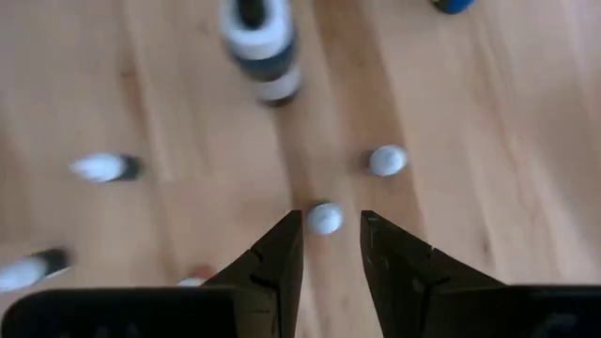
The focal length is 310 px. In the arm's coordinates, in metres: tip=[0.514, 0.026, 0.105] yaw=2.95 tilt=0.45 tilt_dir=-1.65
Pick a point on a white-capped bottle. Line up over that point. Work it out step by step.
White-capped bottle: pixel (326, 218)
Going straight down, the gripper lands at: (329, 211)
Error right in the image ≈ -0.002 m
Error up in the image ≈ -0.004 m
Image right, in the arm's axes = (cos(yaw), sin(yaw)) = (cos(2.95), sin(2.95)) = (-0.982, 0.190)
Image up, in the arm's axes = (-sin(yaw), cos(yaw)) = (-0.190, -0.982)
Move = error right × image right + error up × image up = -0.002 × (-0.982, 0.190) + (-0.004) × (-0.190, -0.982) = (0.003, 0.004) m
New position = tip + move = (0.514, 0.026) + (0.003, 0.004) = (0.517, 0.030) m
Distance to move = √(0.003² + 0.004²) = 0.005 m
Lined up before the move (within 0.02 m)? 0.005 < 0.02, so yes
